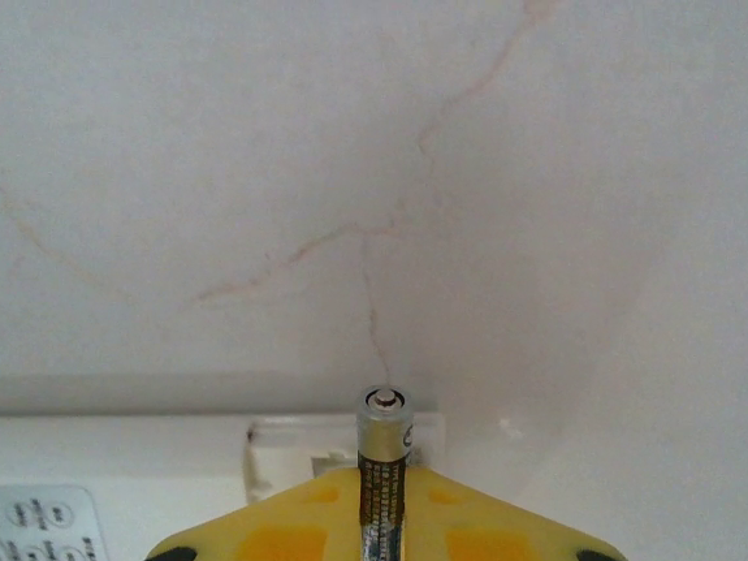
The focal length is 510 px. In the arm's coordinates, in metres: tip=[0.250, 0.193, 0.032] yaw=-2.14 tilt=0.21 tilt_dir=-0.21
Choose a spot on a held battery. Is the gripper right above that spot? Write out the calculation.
Held battery: pixel (384, 444)
Spot straight below the gripper: (385, 495)
Offset right in the image ~ 0.000 m
Offset up in the image ~ 0.014 m
Image right, in the arm's axes = (cos(yaw), sin(yaw)) = (cos(-2.14), sin(-2.14)) = (-0.539, -0.842)
Image up, in the arm's axes = (-sin(yaw), cos(yaw)) = (0.842, -0.539)
Move = offset right * image right + offset up * image up = 0.000 * (-0.539, -0.842) + 0.014 * (0.842, -0.539) = (0.012, -0.008) m
Goal = tip + move = (0.250, 0.193) + (0.012, -0.008) = (0.262, 0.185) m
Distance to move = sqrt(0.012**2 + (-0.008)**2) = 0.014 m
Lined up (within 0.02 m)? 0.014 < 0.02, so yes
